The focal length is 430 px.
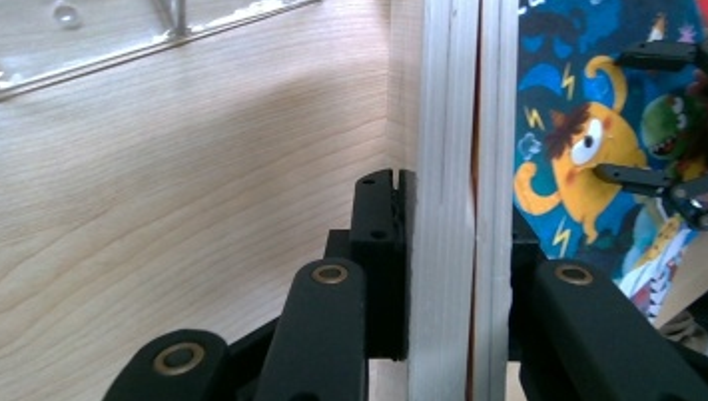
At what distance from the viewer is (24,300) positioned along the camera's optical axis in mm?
200

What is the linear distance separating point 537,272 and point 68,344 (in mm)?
217

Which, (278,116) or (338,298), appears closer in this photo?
(338,298)

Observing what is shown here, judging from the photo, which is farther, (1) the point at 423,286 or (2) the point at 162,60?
(2) the point at 162,60

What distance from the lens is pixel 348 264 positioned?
0.08 meters

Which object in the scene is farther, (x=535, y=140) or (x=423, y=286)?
(x=535, y=140)

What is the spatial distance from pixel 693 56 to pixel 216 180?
288 millimetres

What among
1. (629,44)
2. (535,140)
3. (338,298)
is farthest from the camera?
(629,44)

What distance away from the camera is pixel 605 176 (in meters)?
0.26

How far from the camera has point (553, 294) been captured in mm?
69

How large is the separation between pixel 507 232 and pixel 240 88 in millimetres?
185

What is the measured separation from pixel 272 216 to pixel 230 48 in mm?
88

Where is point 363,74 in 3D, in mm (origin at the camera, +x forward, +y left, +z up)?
(247, -6, 72)

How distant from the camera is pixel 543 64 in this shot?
0.844 ft

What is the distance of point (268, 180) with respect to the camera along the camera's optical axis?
0.766ft

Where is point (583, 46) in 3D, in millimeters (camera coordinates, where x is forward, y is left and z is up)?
(268, -147, 99)

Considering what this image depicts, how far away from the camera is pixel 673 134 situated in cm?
30.6

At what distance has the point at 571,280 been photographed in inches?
2.88

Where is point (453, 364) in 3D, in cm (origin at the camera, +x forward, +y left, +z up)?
(7.2, -1.7, -2.8)

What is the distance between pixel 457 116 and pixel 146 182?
0.604 feet

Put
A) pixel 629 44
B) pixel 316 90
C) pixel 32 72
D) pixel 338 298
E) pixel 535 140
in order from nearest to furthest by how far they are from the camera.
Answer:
pixel 338 298
pixel 32 72
pixel 316 90
pixel 535 140
pixel 629 44

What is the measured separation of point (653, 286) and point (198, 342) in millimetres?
367

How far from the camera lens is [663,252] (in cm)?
31.6
